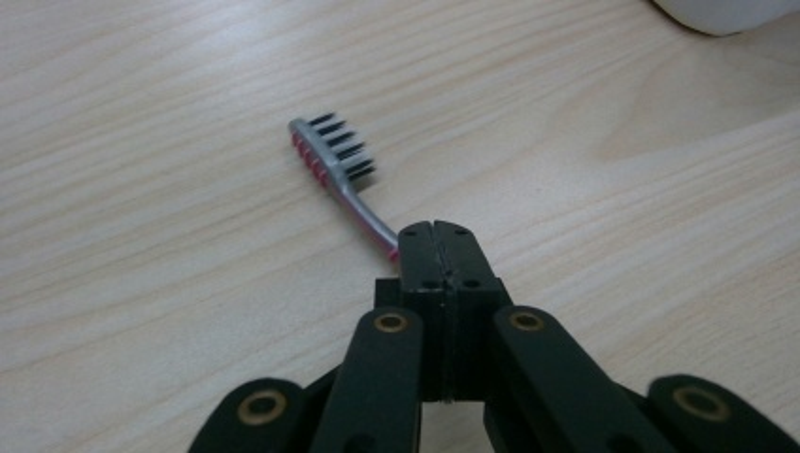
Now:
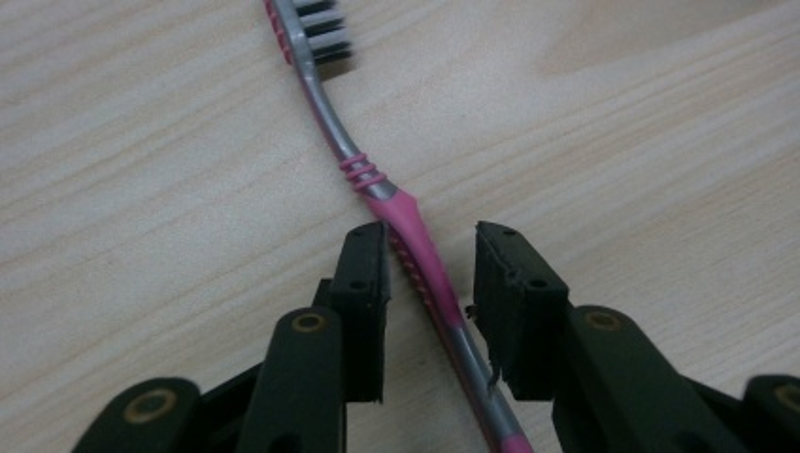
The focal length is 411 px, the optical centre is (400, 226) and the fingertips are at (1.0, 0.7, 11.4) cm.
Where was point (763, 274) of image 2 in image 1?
out of view
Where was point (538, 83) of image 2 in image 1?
[598, 166]
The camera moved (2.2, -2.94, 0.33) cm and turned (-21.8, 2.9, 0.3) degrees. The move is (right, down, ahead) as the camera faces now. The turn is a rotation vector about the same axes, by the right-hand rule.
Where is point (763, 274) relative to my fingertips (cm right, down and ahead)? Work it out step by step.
Match in image 1: out of view, so can't triangulate
Depth by eye ≈ 12.5 cm
Right of the camera ≈ 11.2 cm
Down from the camera ≈ 1.5 cm
From the fingertips = (right, down, depth) - fingertips = (11.2, 1.5, 12.5) - (1.0, 0.7, 11.4) = (10.2, 0.8, 1.1) cm
If I closed now, would that point be between the fingertips? no
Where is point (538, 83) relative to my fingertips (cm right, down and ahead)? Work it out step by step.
Match in image 1: (598, 166)
Lens distortion: small
Corrected for the turn = (598, 166) rotated by (21.8, -2.9, -0.3) degrees = (598, -10)
Parallax in y = -10 - 83 = -93 px
Pixels from centre = -10 - 226 = -236 px
Depth = (focal length × move down - pixels from centre × move ahead) / parallax = (411 × (-2.94) - (-236) × 0.33) / (-93) = (-1208.34 - (-77.88)) / (-93) = -1130.46 / (-93) = 12.2 cm
Right of the camera = (x - centre x) × depth / focal length = (538 - 400) × 12.2 / 411 = 4.1 cm
Down from the camera = (y - centre y) × depth / focal length = (83 - 226) × 12.2 / 411 = -4.2 cm
From the fingertips = (right, down, depth) - fingertips = (4.1, -4.2, 12.2) - (1.0, 0.7, 11.4) = (3.1, -4.9, 0.8) cm
If I closed now, would that point be between the fingertips? no
